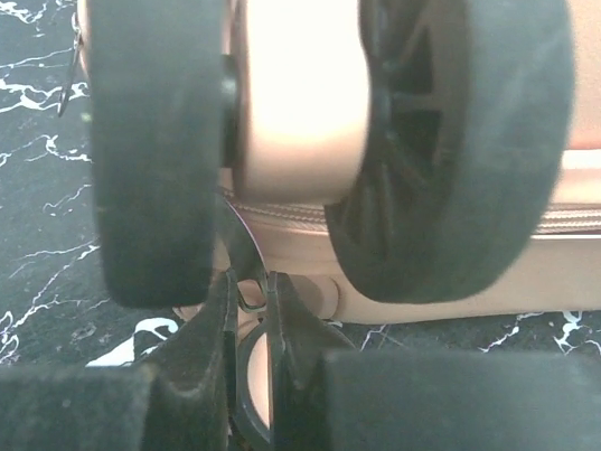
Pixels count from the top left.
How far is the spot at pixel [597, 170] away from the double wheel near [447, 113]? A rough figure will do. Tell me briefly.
Somewhere around 107 millimeters.
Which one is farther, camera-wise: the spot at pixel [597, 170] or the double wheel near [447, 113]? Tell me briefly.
Farther: the spot at pixel [597, 170]
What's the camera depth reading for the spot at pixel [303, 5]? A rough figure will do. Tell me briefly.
59 millimeters, roughly.
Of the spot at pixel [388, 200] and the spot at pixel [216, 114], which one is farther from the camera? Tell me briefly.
My answer is the spot at pixel [388, 200].
